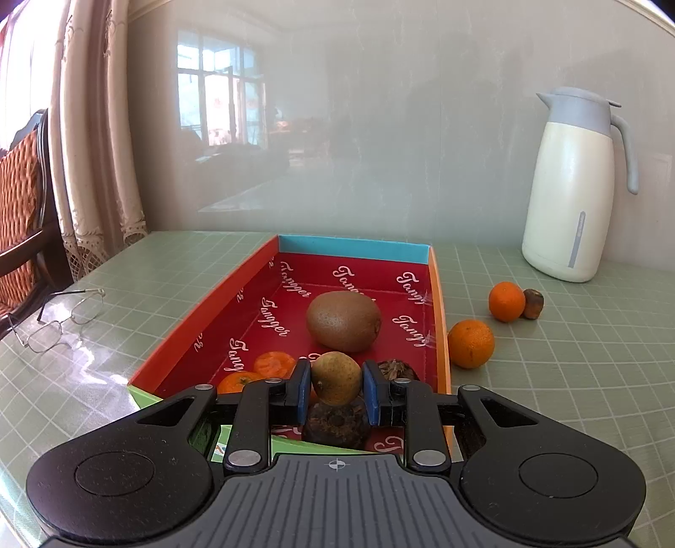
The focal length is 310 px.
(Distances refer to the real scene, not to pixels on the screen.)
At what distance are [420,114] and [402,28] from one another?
5.91 inches

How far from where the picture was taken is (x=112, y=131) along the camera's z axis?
0.445m

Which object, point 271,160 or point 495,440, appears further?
point 271,160

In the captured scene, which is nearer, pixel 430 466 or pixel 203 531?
pixel 203 531

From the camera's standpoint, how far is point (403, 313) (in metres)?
0.298

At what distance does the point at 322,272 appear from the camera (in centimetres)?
33.9

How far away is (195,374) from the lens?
0.660 ft

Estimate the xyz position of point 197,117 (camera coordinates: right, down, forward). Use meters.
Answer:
(-0.264, -0.328, 0.487)

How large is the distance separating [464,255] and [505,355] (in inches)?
8.26

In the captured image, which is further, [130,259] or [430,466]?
[130,259]

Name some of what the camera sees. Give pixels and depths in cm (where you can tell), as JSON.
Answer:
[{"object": "brown fruit", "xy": [534, 303], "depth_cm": 27.2}, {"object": "chair", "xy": [21, 202]}, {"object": "dark round fruit", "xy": [337, 423], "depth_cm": 16.1}, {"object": "red box", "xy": [249, 278], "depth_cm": 27.8}, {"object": "kiwi", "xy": [344, 320], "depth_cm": 23.2}, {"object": "small yellow-brown fruit", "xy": [335, 374], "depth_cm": 13.2}]

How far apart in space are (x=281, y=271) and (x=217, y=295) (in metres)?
0.123

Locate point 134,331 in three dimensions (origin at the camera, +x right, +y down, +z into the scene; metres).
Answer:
(-0.205, 0.041, 0.271)

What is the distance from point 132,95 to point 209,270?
498 mm

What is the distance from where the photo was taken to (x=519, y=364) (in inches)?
8.95

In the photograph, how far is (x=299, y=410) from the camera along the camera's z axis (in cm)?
9.6

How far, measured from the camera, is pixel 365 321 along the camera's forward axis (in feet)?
0.768

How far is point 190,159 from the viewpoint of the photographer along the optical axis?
531mm
